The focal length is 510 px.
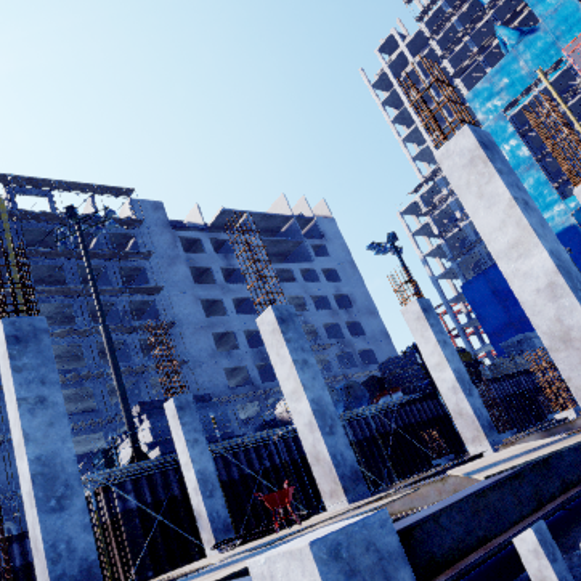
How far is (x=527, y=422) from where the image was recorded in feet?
105

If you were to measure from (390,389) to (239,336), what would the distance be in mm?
28546

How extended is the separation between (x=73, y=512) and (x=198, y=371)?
43.0 meters

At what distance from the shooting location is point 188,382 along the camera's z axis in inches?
1865

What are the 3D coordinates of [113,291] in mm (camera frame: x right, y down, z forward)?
(-16518, 194, 46900)

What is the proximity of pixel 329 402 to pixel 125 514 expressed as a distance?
9662mm

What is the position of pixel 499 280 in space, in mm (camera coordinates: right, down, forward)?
(26529, -1101, 66955)

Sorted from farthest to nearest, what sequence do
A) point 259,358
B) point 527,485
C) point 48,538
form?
point 259,358 > point 48,538 > point 527,485

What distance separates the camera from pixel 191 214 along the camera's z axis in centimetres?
6832

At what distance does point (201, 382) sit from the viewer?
48.2 m

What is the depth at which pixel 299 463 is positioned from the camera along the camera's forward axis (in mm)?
20450

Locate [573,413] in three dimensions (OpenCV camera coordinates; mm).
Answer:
(8477, 3744, 15641)

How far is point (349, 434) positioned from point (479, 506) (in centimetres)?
1961

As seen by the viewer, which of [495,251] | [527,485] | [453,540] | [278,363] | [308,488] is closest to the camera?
[453,540]

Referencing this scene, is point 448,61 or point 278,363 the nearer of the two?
point 278,363

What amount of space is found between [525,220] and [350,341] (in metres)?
58.0

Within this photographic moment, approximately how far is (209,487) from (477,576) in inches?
281

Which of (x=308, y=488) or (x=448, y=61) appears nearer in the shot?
(x=308, y=488)

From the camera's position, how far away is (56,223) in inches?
1891

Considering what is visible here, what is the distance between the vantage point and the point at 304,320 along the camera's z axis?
201ft

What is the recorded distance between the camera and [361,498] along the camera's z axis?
30.3 ft

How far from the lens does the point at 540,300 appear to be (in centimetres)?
656

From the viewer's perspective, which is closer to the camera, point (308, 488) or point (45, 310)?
point (308, 488)
